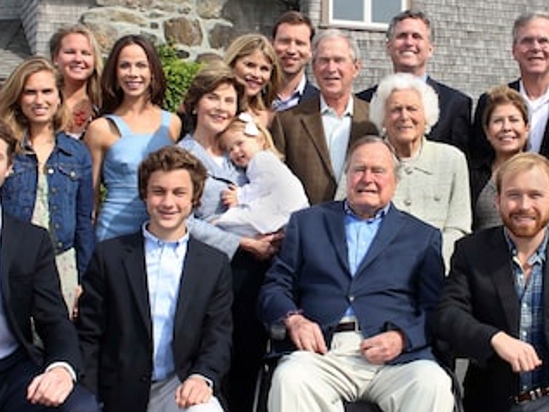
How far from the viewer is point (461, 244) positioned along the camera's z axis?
4.43 metres

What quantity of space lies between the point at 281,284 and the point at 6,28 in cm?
1352

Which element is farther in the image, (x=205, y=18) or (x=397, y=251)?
(x=205, y=18)

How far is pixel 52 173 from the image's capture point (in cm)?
493

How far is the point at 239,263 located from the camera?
190 inches

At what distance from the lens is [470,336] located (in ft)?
13.5

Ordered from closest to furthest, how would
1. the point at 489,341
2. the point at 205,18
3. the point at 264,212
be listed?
the point at 489,341 < the point at 264,212 < the point at 205,18

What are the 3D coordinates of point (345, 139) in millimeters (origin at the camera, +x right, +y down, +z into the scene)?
(356, -331, 5319)

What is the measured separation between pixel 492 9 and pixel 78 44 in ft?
38.7

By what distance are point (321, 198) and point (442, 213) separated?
663 mm

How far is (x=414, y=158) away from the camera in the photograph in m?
4.87

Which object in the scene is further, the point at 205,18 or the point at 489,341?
the point at 205,18

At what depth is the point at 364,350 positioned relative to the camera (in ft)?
13.9

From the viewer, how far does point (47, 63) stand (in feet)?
16.4

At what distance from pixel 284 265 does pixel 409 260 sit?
1.74 ft

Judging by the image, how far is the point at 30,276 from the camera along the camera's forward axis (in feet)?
14.5

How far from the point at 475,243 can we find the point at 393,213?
0.38 meters

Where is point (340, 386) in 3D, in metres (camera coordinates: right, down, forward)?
(0.26, 0.71, 4.19)

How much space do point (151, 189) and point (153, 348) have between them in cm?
65

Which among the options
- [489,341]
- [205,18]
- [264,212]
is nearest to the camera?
[489,341]

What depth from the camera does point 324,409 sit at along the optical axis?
13.2ft

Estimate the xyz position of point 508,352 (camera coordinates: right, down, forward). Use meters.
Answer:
(0.89, 0.56, 4.03)
